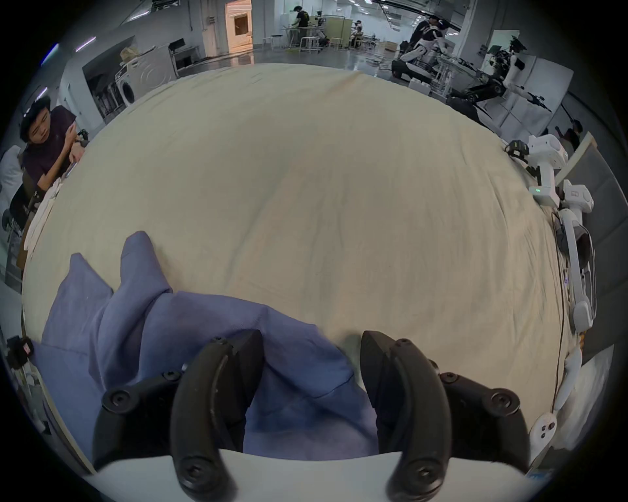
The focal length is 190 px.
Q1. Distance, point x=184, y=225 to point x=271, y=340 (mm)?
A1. 108 millimetres

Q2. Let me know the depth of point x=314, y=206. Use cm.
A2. 13.5 centimetres

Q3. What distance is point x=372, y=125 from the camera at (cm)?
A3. 19.7 centimetres

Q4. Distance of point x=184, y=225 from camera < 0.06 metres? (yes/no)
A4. no

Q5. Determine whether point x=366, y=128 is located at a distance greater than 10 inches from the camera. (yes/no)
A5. no

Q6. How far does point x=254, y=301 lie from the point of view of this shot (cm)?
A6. 10.4 centimetres

